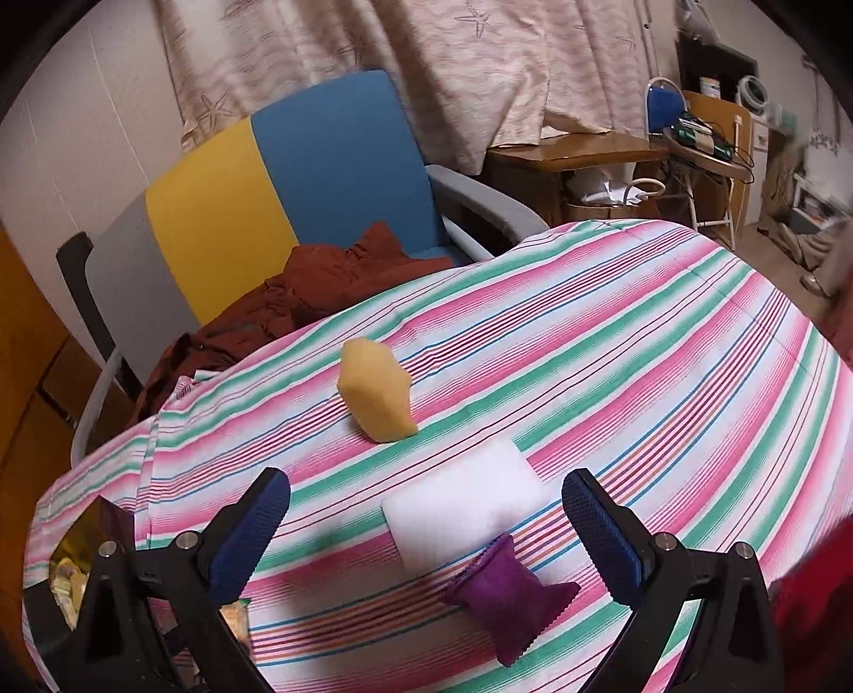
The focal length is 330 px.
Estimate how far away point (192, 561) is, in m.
0.054
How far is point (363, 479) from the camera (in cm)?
23.7
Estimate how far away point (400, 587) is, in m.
0.177
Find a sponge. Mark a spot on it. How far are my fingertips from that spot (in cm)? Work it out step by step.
Where the fingertips would meet: pixel (428, 465), depth ≈ 12.9 cm
Sponge: pixel (374, 383), depth ≈ 21.7 cm
Forward = object depth - fingertip depth = 21.7 - 12.9 = 8.8 cm
Right of the fingertips ≈ -3.5 cm
Down from the fingertips ≈ -3.0 cm
Straight-line distance = sqrt(forward^2 + right^2 + down^2) = sqrt(8.8^2 + (-3.5)^2 + (-3.0)^2) = 9.9 cm
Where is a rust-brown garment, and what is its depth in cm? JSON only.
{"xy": [324, 280], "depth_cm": 38.1}
